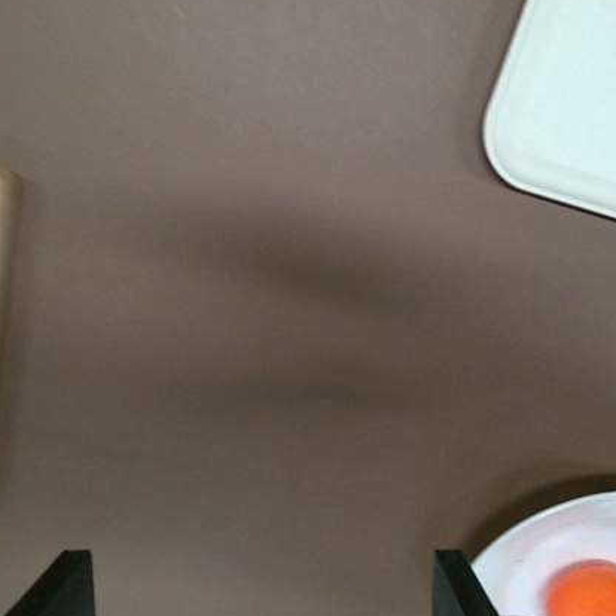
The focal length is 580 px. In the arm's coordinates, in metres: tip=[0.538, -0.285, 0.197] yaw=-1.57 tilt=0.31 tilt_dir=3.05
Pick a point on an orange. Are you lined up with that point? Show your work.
Orange: pixel (604, 613)
Spot straight below the gripper: (291, 313)
Error right in the image ≈ 0.206 m
Error up in the image ≈ -0.198 m
Image right, in the arm's axes = (cos(yaw), sin(yaw)) = (cos(-1.57), sin(-1.57)) = (0.001, -1.000)
Image up, in the arm's axes = (-sin(yaw), cos(yaw)) = (1.000, 0.001)
Move = error right · image right + error up · image up = 0.206 · (0.001, -1.000) + (-0.198) · (1.000, 0.001) = (-0.198, -0.206) m
New position = tip + move = (0.538, -0.285) + (-0.198, -0.206) = (0.340, -0.491) m
Length of the move = √((-0.198)² + (-0.206)²) = 0.286 m
Lined up (within 0.02 m)? 0.286 ≥ 0.02, so no
